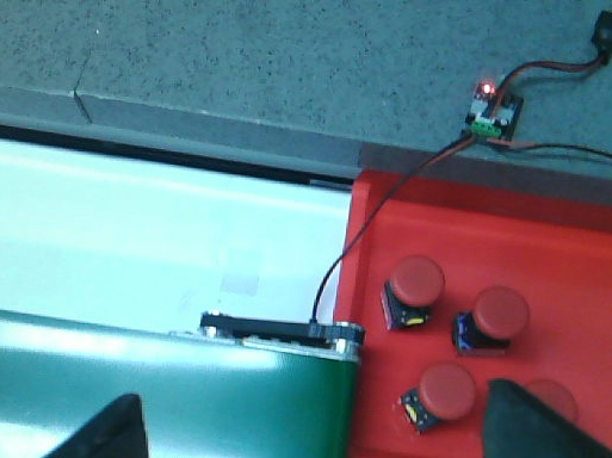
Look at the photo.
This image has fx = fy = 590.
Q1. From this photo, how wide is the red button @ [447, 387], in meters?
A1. 0.036 meters

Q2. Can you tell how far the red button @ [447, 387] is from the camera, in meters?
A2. 0.380 meters

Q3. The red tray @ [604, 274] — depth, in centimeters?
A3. 49.5 centimeters

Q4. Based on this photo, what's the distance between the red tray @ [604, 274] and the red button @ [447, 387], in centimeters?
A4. 20.8 centimeters

